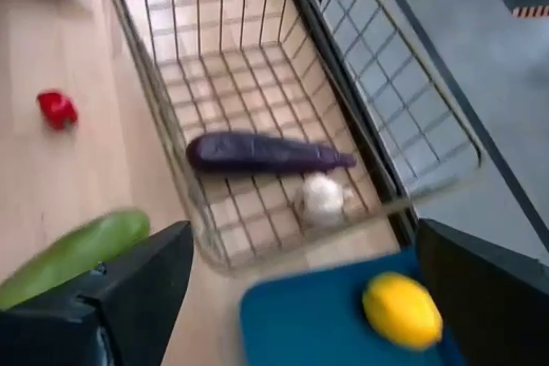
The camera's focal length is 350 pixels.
In an unmirrored copy of the camera image, which side of the white garlic would the green cucumber appear on: left or right? left
If a cursor that belongs on the white garlic sat on the green cucumber instead, which way would it be off, left or right? left
